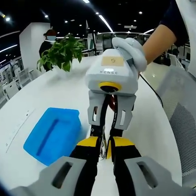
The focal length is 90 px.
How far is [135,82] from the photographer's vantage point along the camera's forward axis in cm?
9.5

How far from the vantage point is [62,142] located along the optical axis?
20.2 cm

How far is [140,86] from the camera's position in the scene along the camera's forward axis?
0.410 m

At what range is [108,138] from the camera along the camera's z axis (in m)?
0.207

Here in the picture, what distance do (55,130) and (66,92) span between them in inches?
9.51

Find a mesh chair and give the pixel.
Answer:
[185, 122]

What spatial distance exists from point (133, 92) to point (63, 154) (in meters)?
0.184

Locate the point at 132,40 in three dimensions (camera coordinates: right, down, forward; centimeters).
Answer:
(4.1, -7.1, 8.3)

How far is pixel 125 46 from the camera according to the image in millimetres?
89

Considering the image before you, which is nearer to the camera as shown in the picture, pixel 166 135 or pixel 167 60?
pixel 166 135

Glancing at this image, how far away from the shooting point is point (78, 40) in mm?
562

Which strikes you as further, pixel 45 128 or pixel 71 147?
pixel 45 128

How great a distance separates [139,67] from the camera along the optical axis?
0.095m

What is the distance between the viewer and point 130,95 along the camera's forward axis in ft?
0.446

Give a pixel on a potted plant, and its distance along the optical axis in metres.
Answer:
(60, 52), 0.468 metres

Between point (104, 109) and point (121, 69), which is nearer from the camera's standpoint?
point (121, 69)

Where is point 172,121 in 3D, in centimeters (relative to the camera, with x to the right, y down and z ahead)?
(31.7, 10.0, 25.7)

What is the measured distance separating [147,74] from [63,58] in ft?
10.536

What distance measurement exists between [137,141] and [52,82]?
2.213 ft
